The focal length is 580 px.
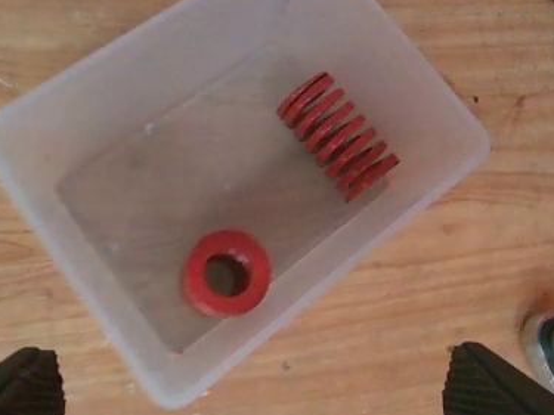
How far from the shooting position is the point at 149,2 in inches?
10.64

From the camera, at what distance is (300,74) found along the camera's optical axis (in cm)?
27.5

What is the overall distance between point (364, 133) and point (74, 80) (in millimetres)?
121

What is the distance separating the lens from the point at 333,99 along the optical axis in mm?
245

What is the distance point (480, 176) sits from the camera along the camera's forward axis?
0.285 meters

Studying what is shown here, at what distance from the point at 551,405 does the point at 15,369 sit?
0.232ft

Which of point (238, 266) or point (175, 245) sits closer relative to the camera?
point (238, 266)

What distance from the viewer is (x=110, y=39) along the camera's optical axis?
263 mm

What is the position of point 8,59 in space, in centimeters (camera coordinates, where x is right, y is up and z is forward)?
(-12.3, 6.7, 25.2)

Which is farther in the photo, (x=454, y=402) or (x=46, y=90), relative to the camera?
(x=46, y=90)

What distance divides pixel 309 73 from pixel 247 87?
3.0 cm

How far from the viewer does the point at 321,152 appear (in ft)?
0.807

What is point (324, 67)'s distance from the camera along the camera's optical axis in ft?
0.835

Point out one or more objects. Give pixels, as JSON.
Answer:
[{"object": "clear bin", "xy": [136, 45]}]

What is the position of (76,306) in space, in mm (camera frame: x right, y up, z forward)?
(-84, -41, 237)

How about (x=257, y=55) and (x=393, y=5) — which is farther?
(x=393, y=5)

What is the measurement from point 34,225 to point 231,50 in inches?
4.74

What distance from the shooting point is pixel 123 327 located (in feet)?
0.593
